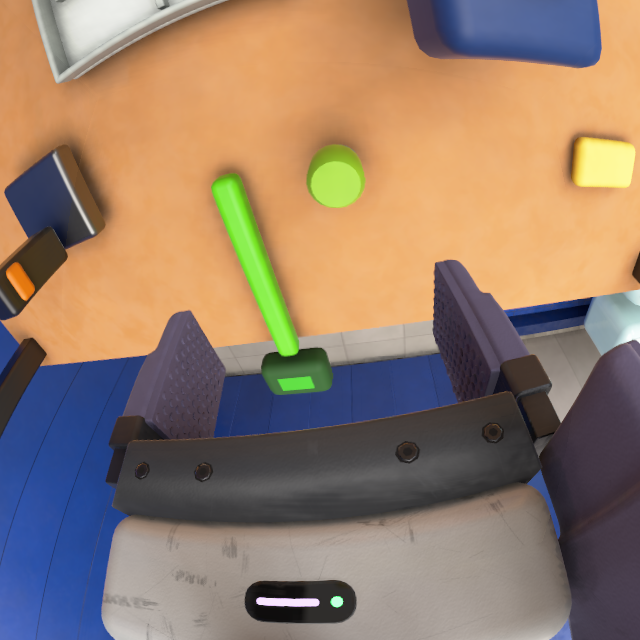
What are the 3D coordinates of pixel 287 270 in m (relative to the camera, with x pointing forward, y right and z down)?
(0.393, -0.039, -0.060)

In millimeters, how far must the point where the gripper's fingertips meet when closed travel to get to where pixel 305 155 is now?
233

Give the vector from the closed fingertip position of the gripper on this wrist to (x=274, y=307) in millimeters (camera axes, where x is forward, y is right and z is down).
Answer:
(264, -54, -16)

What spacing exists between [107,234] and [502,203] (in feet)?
1.593

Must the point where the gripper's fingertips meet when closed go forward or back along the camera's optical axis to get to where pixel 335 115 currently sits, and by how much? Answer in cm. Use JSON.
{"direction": "forward", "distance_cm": 13.7}

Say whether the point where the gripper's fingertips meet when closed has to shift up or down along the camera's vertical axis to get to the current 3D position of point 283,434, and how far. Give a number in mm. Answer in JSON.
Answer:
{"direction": "down", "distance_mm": 24}

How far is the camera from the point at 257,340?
47.9 centimetres

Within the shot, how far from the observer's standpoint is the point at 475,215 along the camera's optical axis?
329 millimetres

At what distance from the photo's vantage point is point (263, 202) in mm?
334

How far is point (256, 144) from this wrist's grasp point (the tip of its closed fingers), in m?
0.244

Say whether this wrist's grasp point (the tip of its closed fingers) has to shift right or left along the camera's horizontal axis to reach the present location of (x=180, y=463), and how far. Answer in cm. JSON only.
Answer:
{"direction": "left", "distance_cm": 3.1}

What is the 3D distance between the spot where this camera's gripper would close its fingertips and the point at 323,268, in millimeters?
266

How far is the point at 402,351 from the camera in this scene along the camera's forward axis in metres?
1.665

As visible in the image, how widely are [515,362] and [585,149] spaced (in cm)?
34.4

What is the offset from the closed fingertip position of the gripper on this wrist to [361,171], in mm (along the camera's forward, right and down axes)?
(88, 31, -108)

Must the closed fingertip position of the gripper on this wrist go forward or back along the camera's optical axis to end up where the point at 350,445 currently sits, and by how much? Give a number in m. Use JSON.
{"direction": "back", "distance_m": 0.069}

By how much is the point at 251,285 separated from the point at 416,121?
0.253 m

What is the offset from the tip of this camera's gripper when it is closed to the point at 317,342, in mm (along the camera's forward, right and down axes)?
(1509, -11, 112)

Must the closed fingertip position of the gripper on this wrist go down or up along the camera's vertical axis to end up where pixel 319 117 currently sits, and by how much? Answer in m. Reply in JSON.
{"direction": "up", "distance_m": 0.192}

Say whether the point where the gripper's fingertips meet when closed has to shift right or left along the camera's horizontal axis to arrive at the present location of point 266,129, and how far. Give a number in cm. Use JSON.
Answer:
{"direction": "left", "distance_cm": 5.1}
